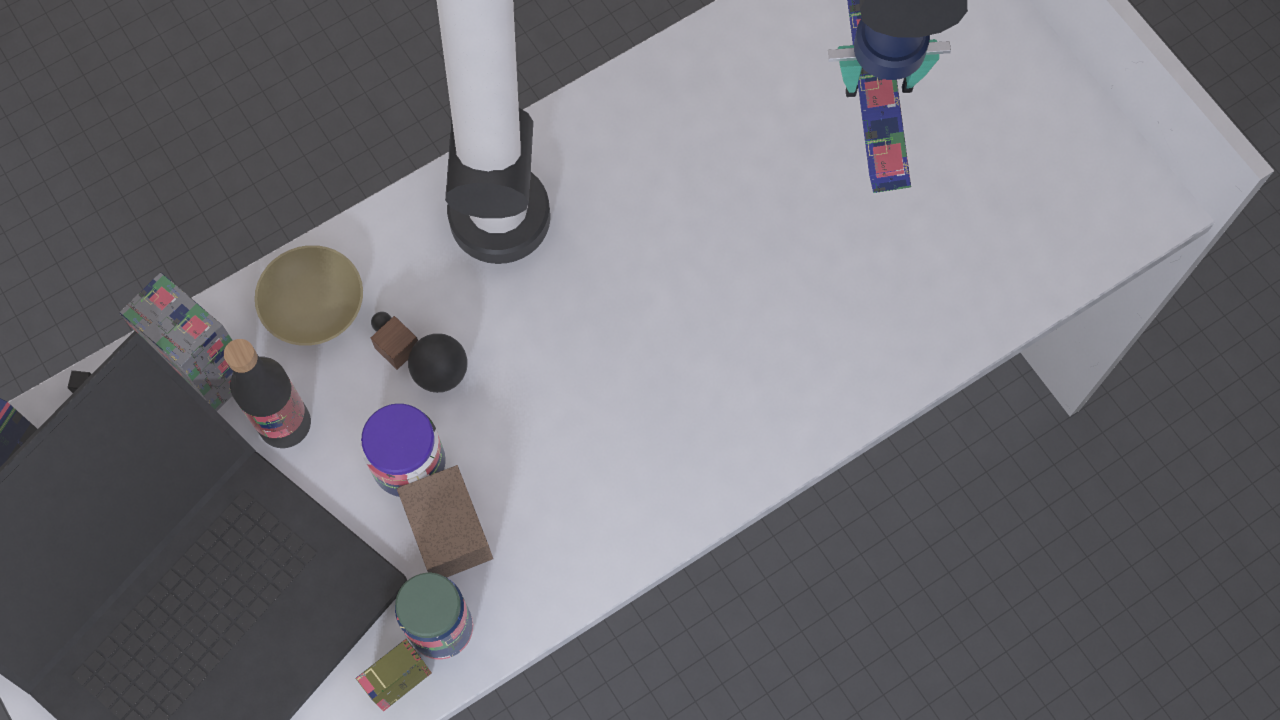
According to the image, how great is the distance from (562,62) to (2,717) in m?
1.379

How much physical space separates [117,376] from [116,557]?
0.682ft

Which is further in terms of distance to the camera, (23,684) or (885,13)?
(23,684)

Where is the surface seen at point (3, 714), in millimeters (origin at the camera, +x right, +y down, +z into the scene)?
(-949, 529, 2482)

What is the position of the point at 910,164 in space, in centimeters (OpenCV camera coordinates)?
(32.4, -23.4, 199.4)

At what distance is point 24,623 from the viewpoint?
1.733m

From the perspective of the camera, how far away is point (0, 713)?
2482 millimetres

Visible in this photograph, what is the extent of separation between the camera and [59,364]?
2670mm

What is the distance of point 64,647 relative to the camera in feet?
5.825

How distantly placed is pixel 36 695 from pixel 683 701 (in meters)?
1.025

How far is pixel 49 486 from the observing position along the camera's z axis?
1.701 metres

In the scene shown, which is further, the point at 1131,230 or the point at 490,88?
the point at 1131,230

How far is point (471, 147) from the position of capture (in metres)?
1.725

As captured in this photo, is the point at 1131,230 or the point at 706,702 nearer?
the point at 1131,230

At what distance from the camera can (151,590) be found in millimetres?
1802

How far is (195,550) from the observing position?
181.7 centimetres

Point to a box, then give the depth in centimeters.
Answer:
[183, 337], 174.9 centimeters

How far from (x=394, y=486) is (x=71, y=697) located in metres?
0.404
